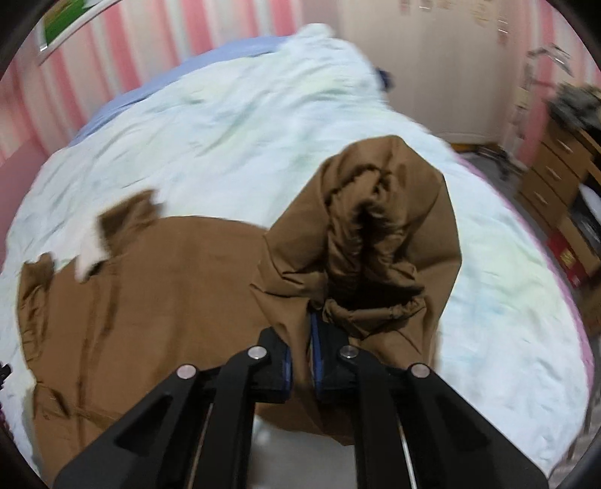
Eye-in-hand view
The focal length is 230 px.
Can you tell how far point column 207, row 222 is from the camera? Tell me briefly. 12.4 in, roughly.
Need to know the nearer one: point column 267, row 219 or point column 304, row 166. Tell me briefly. Point column 267, row 219 sits closer.
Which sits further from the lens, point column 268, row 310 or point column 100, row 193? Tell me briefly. I think point column 100, row 193.
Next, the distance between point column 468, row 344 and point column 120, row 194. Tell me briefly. About 30.8 in, straight-line.
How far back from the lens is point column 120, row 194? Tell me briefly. That's 19.9 in.
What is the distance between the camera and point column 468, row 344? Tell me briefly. Close to 6.7 in.
